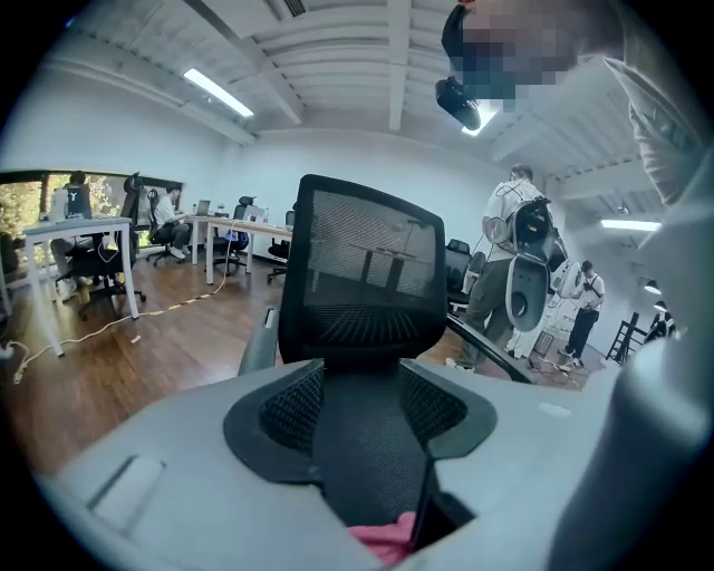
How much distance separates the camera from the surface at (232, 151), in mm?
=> 2456 millimetres
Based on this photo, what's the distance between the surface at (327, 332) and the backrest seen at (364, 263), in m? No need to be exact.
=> 0.19 metres
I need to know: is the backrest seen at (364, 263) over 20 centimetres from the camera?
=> yes
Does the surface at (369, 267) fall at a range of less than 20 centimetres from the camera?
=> no
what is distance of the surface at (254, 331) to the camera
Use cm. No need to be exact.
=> 24 centimetres
